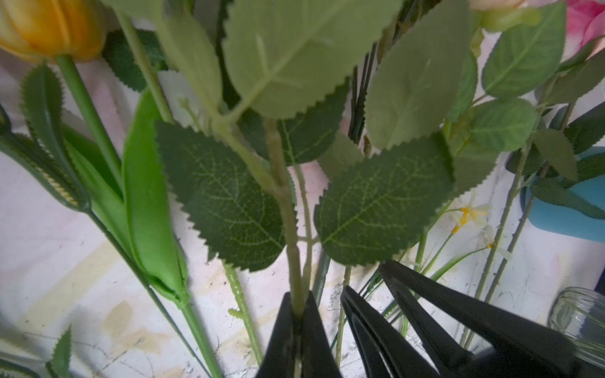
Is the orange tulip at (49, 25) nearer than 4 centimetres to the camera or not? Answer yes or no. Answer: no
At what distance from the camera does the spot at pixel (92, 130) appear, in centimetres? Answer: 8.7 centimetres
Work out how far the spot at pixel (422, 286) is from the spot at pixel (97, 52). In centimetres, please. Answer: 18.5 centimetres
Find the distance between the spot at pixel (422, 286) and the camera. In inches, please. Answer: 4.6 inches
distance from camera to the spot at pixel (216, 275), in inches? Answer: 5.2 inches
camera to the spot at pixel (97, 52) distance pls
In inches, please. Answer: 3.4 inches
